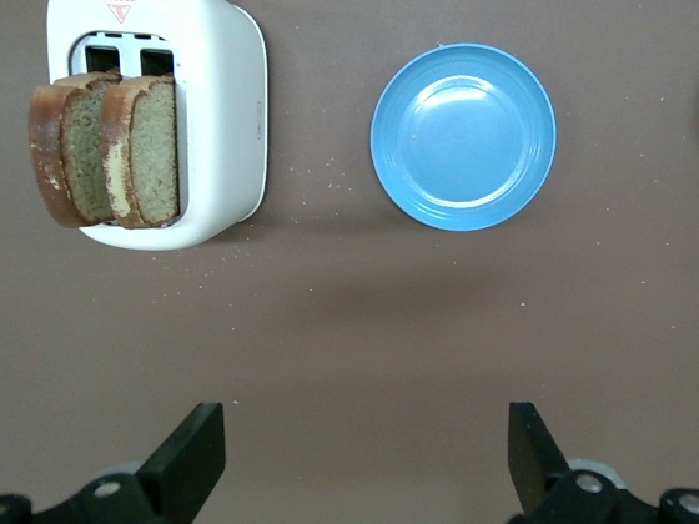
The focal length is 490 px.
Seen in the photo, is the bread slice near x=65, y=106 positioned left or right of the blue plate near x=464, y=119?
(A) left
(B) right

(A)

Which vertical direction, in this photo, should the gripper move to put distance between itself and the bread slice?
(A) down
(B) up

(A)

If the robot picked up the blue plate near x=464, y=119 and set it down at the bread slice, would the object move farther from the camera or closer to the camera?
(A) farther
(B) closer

(B)

